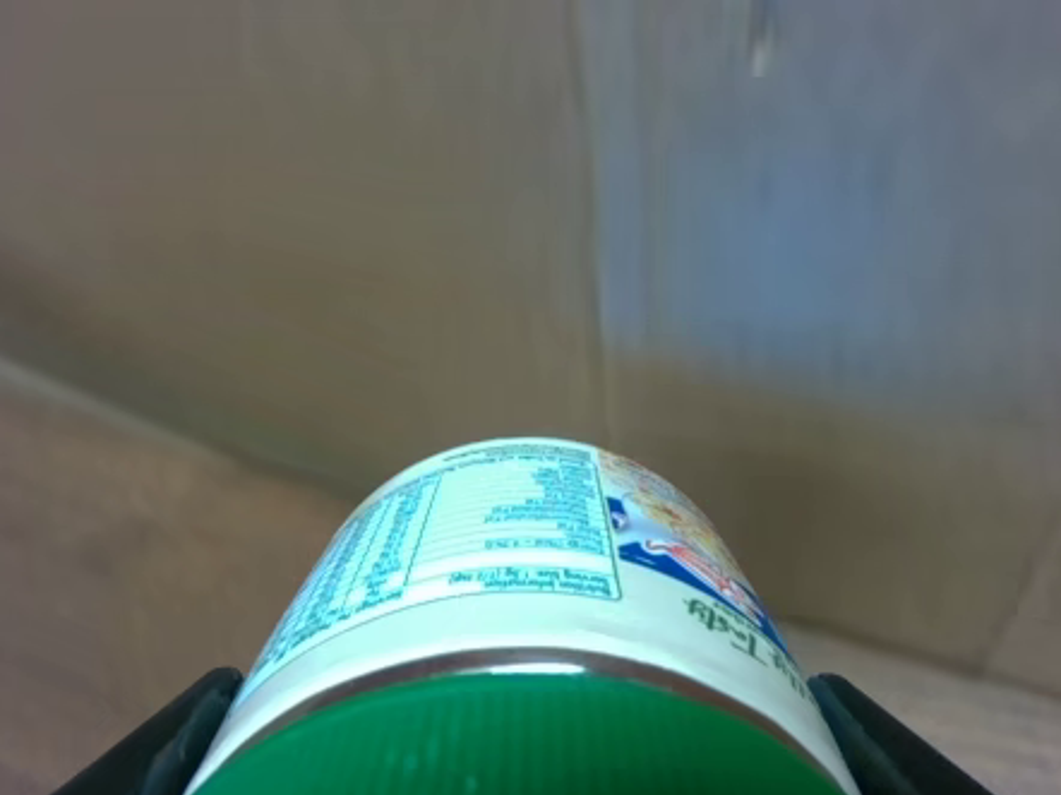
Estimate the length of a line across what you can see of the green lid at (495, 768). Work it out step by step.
True size ≈ 5.1 cm
Opposite edges: (222, 768), (814, 768)
Size in pixels = 814 - 222 = 592 px
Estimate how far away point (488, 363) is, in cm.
29.9
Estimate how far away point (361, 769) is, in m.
0.061
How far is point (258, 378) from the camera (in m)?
0.391
